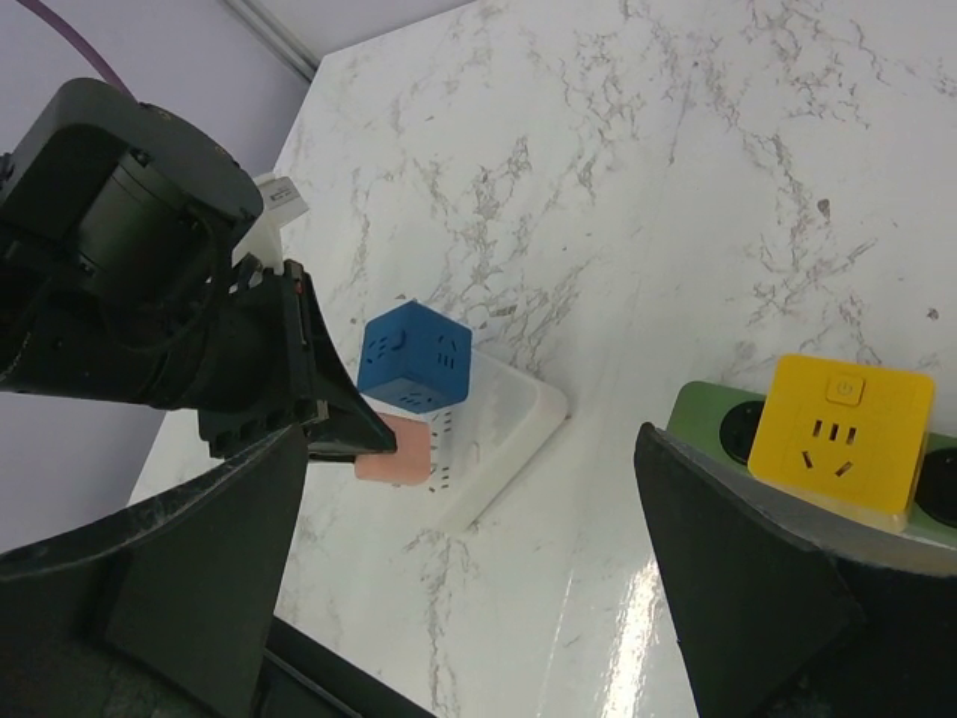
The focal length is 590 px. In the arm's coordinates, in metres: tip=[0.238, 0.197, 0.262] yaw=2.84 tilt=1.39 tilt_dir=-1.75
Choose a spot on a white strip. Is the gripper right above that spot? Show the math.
White strip: at (510, 434)
Spot straight below the gripper: (713, 566)
Gap right in the image ≈ -0.103 m
Gap up in the image ≈ 0.087 m
Image right, in the arm's axes = (cos(yaw), sin(yaw)) = (cos(2.84), sin(2.84)) = (-0.955, 0.297)
Image up, in the arm's axes = (-sin(yaw), cos(yaw)) = (-0.297, -0.955)
Move = gap right · image right + gap up · image up = -0.103 · (-0.955, 0.297) + 0.087 · (-0.297, -0.955) = (0.073, -0.114) m
Target = tip + move = (0.238, 0.197) + (0.073, -0.114) = (0.311, 0.083) m
Length of the move = √(0.073² + (-0.114)²) = 0.135 m
Lined up (within 0.02 m)? 0.135 ≥ 0.02, so no
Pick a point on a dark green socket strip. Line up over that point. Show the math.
Dark green socket strip: at (715, 419)
Spot straight below the gripper: (713, 566)
Gap right in the image ≈ 0.023 m
Gap up in the image ≈ 0.074 m
Image right, in the arm's axes = (cos(yaw), sin(yaw)) = (cos(2.84), sin(2.84)) = (-0.955, 0.297)
Image up, in the arm's axes = (-sin(yaw), cos(yaw)) = (-0.297, -0.955)
Move = gap right · image right + gap up · image up = 0.023 · (-0.955, 0.297) + 0.074 · (-0.297, -0.955) = (-0.044, -0.064) m
Target = tip + move = (0.238, 0.197) + (-0.044, -0.064) = (0.194, 0.133) m
Length of the move = √((-0.044)² + (-0.064)²) = 0.078 m
Lined up already (within 0.02 m)? 0.078 ≥ 0.02, so no
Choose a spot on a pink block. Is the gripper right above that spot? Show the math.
Pink block: at (413, 461)
Spot straight below the gripper: (713, 566)
Gap right in the image ≈ -0.157 m
Gap up in the image ≈ 0.071 m
Image right, in the arm's axes = (cos(yaw), sin(yaw)) = (cos(2.84), sin(2.84)) = (-0.955, 0.297)
Image up, in the arm's axes = (-sin(yaw), cos(yaw)) = (-0.297, -0.955)
Move = gap right · image right + gap up · image up = -0.157 · (-0.955, 0.297) + 0.071 · (-0.297, -0.955) = (0.129, -0.114) m
Target = tip + move = (0.238, 0.197) + (0.129, -0.114) = (0.367, 0.083) m
Length of the move = √(0.129² + (-0.114)²) = 0.172 m
Lined up (within 0.02 m)? 0.172 ≥ 0.02, so no
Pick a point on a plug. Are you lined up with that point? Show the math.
Plug: at (842, 439)
Spot straight below the gripper: (713, 566)
Gap right in the image ≈ 0.080 m
Gap up in the image ≈ 0.031 m
Image right, in the arm's axes = (cos(yaw), sin(yaw)) = (cos(2.84), sin(2.84)) = (-0.955, 0.297)
Image up, in the arm's axes = (-sin(yaw), cos(yaw)) = (-0.297, -0.955)
Move = gap right · image right + gap up · image up = 0.080 · (-0.955, 0.297) + 0.031 · (-0.297, -0.955) = (-0.086, -0.006) m
Target = tip + move = (0.238, 0.197) + (-0.086, -0.006) = (0.152, 0.191) m
Length of the move = √((-0.086)² + (-0.006)²) = 0.086 m
Lined up (within 0.02 m)? 0.086 ≥ 0.02, so no
